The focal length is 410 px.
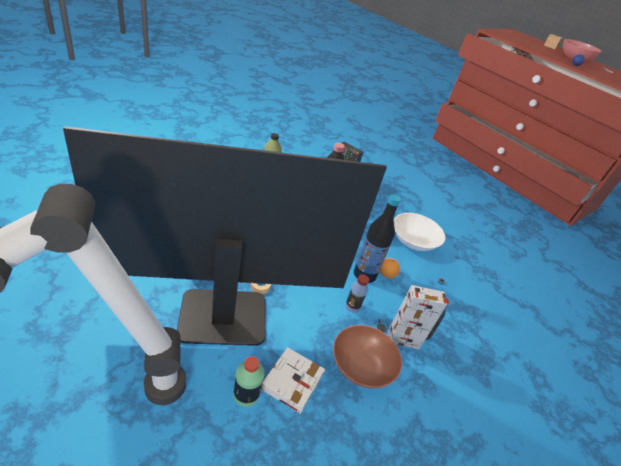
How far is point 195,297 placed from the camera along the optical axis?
42.94 inches

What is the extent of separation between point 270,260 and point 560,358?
35.39 inches

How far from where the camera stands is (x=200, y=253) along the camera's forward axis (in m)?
0.912

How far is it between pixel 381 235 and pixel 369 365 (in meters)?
0.349

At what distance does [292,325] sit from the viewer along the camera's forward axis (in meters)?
1.096

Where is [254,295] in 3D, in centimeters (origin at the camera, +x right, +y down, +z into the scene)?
(-15.6, 17.3, 113.4)

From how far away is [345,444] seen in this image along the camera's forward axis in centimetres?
88.4

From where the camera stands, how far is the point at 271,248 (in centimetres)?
92.1

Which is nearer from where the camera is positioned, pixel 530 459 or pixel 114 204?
pixel 114 204

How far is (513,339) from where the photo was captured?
1207 millimetres

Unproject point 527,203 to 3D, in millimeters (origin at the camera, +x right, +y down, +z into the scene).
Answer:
(977, -135, 1843)

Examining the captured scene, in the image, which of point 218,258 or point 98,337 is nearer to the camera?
point 218,258

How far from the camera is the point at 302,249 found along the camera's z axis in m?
0.933

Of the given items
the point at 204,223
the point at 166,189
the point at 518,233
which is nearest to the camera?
the point at 166,189

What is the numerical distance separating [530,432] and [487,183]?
1.203 m

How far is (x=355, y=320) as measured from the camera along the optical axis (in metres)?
1.148

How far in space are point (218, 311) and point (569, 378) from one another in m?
0.975
